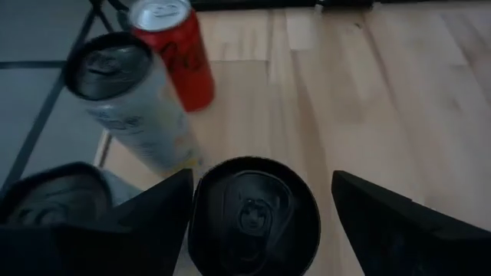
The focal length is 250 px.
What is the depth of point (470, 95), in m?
0.365
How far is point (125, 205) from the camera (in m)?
0.070
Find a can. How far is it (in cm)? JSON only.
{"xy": [120, 84], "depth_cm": 14.0}
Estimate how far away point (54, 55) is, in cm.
181.6
